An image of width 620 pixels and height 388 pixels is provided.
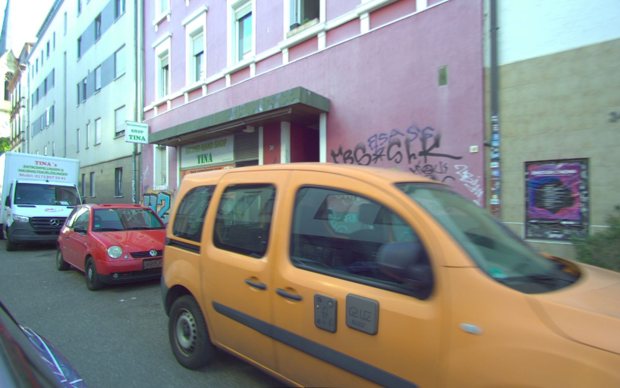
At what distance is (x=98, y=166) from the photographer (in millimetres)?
17705

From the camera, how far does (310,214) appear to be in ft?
11.0

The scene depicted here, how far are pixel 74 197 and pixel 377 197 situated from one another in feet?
44.8

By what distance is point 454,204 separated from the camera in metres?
1.74

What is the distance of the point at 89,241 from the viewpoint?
5.54 meters

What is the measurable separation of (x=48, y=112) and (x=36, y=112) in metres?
5.11

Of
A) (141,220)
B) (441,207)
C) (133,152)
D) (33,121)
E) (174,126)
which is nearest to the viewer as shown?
(441,207)

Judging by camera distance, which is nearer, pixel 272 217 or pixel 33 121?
pixel 272 217

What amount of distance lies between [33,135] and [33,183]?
27.0 meters

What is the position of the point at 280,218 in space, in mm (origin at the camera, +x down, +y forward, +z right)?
(335, 4314, -336)

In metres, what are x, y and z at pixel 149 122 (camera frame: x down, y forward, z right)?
(-2.79, 13.18, -6.37)

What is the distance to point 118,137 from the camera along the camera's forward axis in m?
16.2

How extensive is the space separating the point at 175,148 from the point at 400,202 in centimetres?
1144

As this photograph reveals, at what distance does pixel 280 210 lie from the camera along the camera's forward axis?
4305 millimetres

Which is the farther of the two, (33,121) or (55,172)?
(33,121)

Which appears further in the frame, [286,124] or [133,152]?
[133,152]

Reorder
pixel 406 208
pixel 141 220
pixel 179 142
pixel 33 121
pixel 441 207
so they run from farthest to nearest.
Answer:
1. pixel 33 121
2. pixel 179 142
3. pixel 141 220
4. pixel 406 208
5. pixel 441 207

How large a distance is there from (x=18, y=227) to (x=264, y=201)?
419 inches

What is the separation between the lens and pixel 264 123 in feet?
27.2

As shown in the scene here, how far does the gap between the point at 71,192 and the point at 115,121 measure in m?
5.61

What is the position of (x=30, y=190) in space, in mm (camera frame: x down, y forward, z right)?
(-87, 11286, -9639)

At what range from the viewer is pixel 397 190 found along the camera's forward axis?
1653 mm

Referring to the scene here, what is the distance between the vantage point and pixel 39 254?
9125 millimetres
